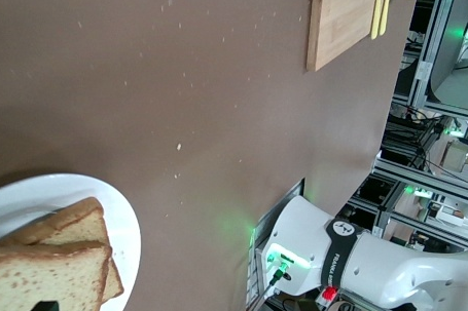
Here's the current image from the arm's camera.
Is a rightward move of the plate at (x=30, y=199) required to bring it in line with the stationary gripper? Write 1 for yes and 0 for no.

1

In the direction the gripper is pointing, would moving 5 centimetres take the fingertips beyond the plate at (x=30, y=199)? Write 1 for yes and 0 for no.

0

